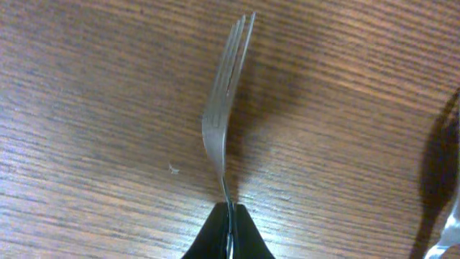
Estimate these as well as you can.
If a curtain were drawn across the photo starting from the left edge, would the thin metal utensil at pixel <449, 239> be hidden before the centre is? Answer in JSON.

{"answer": "no"}

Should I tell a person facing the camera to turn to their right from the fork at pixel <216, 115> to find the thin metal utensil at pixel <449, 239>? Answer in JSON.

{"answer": "no"}

